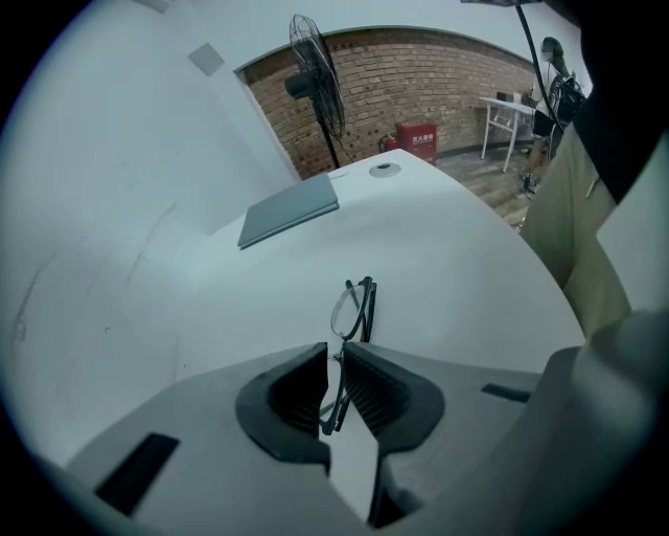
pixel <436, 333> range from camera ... 12.9 centimetres
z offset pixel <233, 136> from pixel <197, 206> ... 33.8 centimetres
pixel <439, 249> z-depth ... 17.2 centimetres
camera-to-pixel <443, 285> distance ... 15.0 centimetres
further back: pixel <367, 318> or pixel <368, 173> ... pixel <368, 173>
